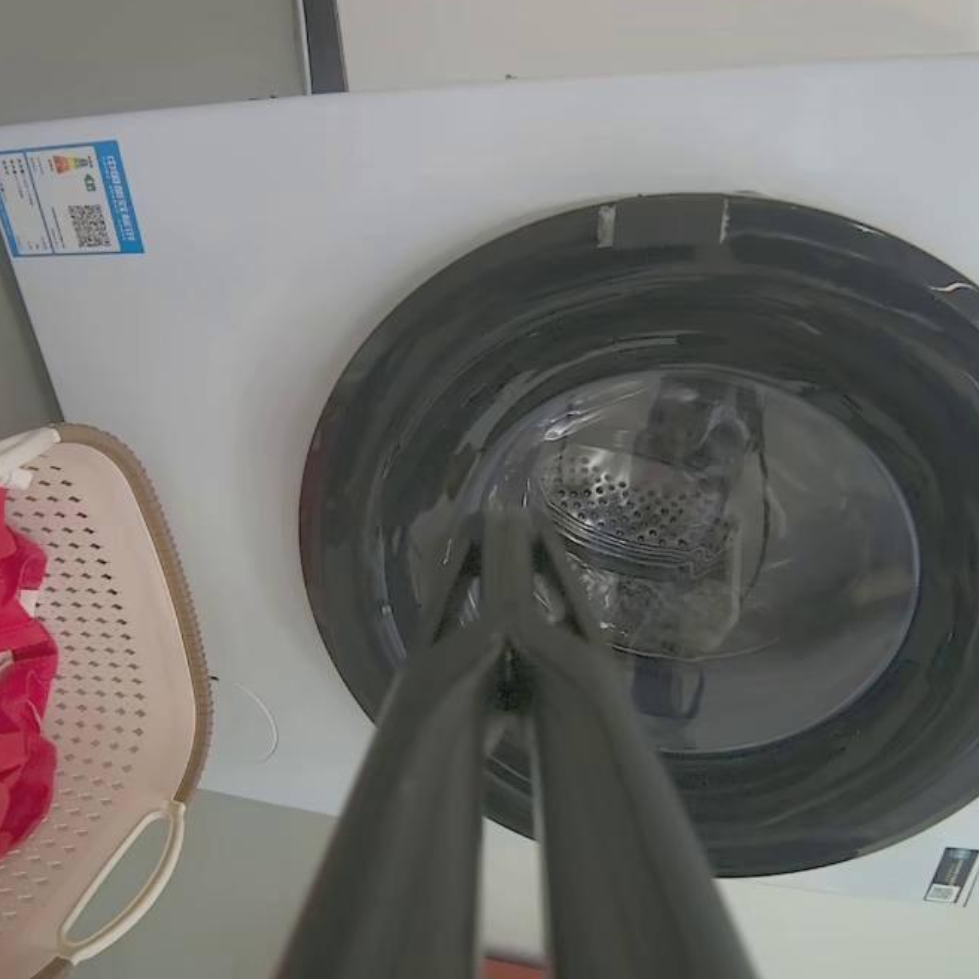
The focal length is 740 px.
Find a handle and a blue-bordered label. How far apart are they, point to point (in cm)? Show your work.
Handle: at (169, 862), depth ≈ 48.1 cm
Blue-bordered label: at (57, 187), depth ≈ 44.7 cm
Difference in the image plane ≈ 43.9 cm
Depth difference = 48.1 − 44.7 = 3.4 cm
Total distance = √(difference in the image plane² + depth difference²) = √(43.9² + 3.4²) = 44.0 cm
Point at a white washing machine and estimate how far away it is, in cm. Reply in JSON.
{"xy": [911, 336], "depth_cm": 36.3}
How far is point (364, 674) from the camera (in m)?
0.54
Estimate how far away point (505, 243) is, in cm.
39.1
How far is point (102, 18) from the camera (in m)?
0.55
